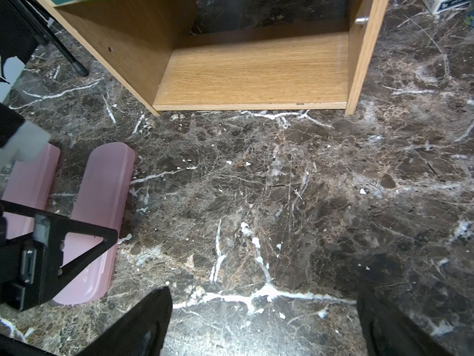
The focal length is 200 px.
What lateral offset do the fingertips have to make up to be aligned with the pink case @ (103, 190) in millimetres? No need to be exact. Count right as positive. -239
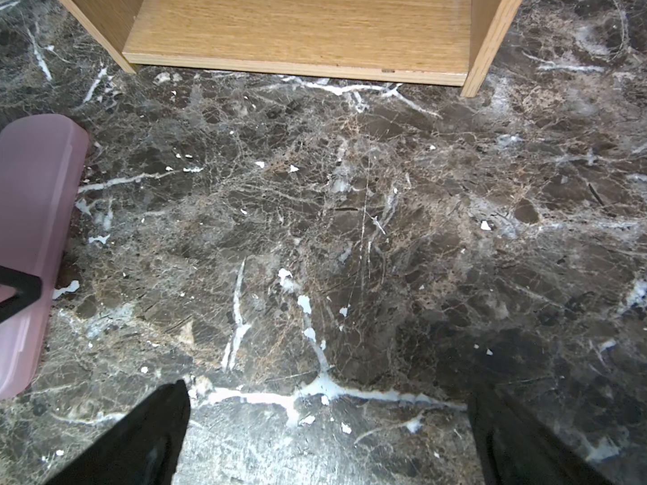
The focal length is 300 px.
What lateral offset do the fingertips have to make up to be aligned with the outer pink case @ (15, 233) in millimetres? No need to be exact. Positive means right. -246
